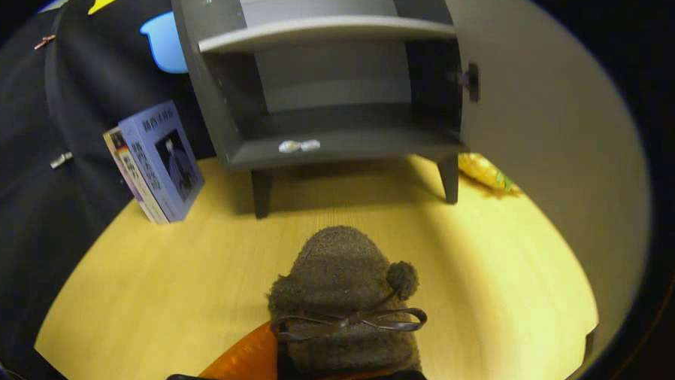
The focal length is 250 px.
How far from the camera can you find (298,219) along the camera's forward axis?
318 mm

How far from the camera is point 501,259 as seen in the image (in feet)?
0.75

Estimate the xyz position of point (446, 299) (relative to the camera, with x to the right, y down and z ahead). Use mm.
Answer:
(108, 113, 196)

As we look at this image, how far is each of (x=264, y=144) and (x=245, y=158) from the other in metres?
0.04

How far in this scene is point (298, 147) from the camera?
25.8 cm

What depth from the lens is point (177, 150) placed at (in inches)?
13.34

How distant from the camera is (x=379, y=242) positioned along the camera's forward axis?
0.888 feet

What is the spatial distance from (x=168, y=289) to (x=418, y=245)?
29.6 cm

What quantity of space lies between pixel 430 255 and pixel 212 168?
1.550ft

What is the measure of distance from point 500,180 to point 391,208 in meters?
0.18

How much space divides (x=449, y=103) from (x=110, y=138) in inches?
17.64

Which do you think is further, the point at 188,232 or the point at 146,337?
the point at 188,232

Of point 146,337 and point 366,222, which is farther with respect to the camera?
point 366,222

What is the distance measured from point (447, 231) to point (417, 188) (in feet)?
0.35

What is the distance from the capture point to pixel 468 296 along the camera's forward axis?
194 mm

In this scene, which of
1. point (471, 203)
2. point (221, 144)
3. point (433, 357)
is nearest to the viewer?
point (433, 357)

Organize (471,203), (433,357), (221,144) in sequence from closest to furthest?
1. (433,357)
2. (221,144)
3. (471,203)

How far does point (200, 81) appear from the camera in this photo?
0.19m

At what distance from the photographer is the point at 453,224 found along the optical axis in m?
0.29

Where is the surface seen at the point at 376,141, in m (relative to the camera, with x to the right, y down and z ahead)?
(0.043, -0.060, 0.260)

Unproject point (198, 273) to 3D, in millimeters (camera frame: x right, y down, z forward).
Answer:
(-159, 110, 237)

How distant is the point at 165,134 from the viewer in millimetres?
303
